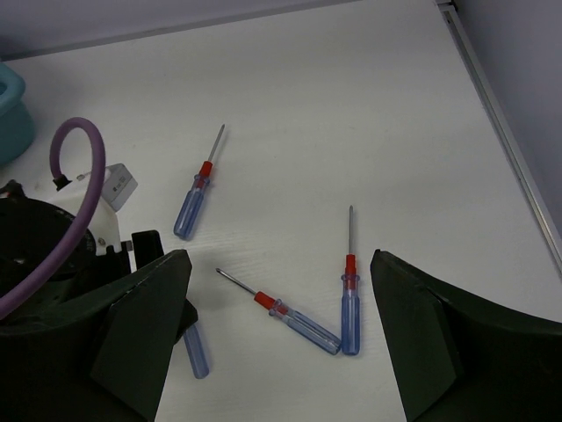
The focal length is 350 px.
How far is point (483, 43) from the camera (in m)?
0.50
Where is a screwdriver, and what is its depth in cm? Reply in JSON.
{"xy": [293, 318], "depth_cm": 35.9}
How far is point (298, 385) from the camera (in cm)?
34.5
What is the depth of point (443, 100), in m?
0.46
